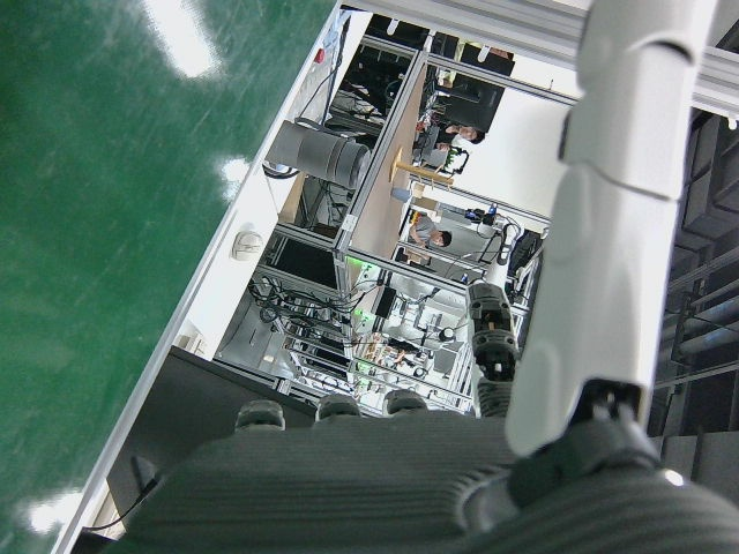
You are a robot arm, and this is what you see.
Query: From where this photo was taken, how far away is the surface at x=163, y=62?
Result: 0.198 metres
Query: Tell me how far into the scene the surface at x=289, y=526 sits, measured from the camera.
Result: 0.097 metres
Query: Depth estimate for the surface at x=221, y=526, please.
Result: 0.098 metres
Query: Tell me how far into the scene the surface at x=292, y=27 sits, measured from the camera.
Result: 0.295 metres
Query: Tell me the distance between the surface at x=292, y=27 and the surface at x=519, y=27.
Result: 0.377 metres
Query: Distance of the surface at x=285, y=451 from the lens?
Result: 0.117 metres
